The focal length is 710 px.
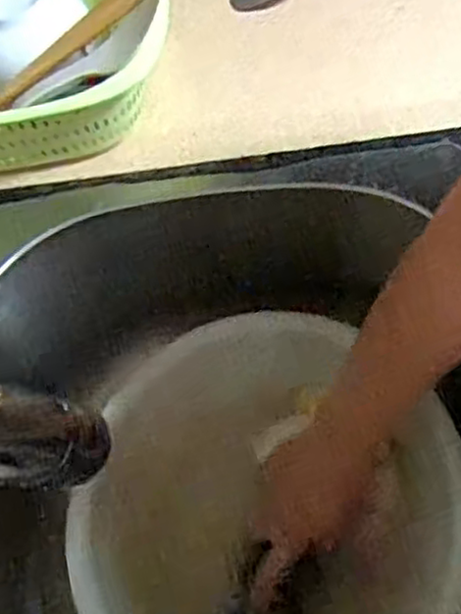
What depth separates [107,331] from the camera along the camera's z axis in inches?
24.55

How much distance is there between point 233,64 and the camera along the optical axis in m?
0.596

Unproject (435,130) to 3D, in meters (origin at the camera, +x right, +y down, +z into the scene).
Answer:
(0.162, -0.138, 0.538)

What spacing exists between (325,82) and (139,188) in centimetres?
18.1

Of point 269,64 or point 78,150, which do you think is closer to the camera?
point 78,150

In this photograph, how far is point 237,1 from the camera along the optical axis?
2.040 ft

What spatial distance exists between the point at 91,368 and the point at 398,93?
0.348 m

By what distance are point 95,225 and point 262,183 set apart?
0.433 feet

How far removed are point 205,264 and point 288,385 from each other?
0.126m

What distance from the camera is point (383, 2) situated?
60.7 cm

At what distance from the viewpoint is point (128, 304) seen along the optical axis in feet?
2.025

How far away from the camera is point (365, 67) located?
58.3 cm

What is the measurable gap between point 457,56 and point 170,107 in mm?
247

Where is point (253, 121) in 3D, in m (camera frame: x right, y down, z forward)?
(0.018, -0.150, 0.563)

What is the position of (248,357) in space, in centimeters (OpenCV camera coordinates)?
(1.6, 4.1, 61.4)

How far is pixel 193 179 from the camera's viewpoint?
21.38 inches

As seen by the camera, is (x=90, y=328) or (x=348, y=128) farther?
(x=90, y=328)

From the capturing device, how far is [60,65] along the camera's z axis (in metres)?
0.513

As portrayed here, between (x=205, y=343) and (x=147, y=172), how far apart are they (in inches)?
5.87

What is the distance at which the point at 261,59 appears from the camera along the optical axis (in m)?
0.596
